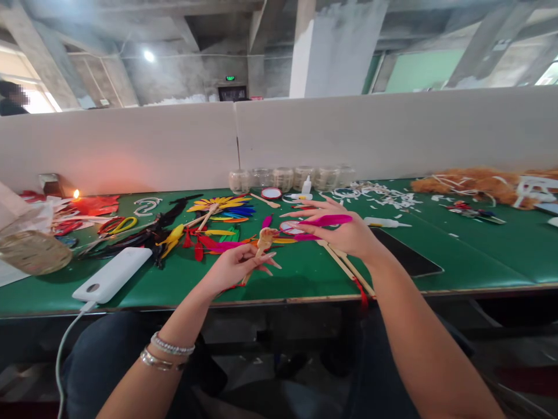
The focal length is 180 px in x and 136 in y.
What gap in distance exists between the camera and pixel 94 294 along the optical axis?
0.873ft

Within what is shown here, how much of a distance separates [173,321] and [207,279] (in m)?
0.074

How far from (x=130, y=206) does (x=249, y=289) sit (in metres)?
0.612

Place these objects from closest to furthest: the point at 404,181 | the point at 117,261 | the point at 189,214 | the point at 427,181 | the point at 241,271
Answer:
1. the point at 241,271
2. the point at 117,261
3. the point at 189,214
4. the point at 427,181
5. the point at 404,181

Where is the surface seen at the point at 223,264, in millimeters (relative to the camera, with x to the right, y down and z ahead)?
(-83, 110, 264)

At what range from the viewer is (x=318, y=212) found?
0.930ft

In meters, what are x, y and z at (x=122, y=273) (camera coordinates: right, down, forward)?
(-0.313, 0.172, 0.313)

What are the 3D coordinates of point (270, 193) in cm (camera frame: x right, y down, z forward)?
(-3.4, -7.7, 66.7)

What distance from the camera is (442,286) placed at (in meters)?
0.399

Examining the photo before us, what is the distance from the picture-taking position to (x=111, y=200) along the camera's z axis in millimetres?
644

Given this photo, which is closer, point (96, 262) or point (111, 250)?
point (96, 262)

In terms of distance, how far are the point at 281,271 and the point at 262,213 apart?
0.259 metres

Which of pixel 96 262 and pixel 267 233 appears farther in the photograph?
pixel 96 262

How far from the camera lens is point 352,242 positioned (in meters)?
0.259

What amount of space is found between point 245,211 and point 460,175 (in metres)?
0.834

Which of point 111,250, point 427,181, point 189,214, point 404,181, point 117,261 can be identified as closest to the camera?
point 117,261

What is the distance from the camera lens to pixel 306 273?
1.267 feet

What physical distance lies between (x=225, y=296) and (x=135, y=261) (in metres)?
0.222

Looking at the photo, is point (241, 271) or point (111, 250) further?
point (111, 250)

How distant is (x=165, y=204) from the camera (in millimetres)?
632

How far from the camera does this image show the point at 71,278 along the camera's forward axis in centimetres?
31.3

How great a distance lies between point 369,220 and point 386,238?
79 millimetres

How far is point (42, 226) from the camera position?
442mm
